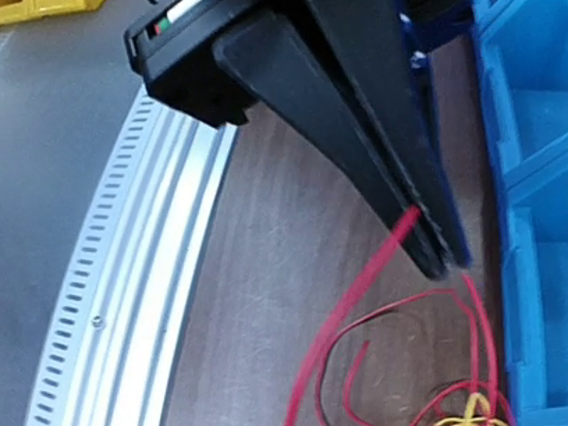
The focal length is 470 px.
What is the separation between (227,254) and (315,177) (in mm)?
94

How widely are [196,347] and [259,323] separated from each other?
0.051 metres

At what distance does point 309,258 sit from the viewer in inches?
13.85

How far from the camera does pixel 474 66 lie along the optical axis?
40.6 cm

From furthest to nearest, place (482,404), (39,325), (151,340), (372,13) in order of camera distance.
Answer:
1. (39,325)
2. (151,340)
3. (482,404)
4. (372,13)

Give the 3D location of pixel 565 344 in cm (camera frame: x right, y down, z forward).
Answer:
(19.2, 8.9, 27.4)

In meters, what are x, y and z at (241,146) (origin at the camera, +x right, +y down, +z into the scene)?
(-0.038, -0.058, 0.416)

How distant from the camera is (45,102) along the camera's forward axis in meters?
0.521

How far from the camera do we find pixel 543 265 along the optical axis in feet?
0.995

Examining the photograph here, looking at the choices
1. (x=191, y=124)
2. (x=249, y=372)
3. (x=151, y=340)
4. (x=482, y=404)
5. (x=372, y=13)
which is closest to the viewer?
(x=372, y=13)

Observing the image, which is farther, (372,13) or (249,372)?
(249,372)

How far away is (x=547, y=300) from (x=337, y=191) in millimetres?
181

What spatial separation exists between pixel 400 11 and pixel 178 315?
301 millimetres

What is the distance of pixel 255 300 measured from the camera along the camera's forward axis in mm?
346

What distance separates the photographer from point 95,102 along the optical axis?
0.493 m

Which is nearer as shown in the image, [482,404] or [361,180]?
[361,180]

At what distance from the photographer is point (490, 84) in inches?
13.13

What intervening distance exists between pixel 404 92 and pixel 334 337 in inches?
9.71

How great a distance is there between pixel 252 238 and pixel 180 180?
0.307 ft

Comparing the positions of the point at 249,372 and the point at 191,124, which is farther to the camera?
the point at 191,124

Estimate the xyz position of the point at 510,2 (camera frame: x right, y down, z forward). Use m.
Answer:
(0.172, -0.167, 0.314)

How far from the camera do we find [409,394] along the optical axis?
28.9 cm

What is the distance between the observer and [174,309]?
1.169 ft
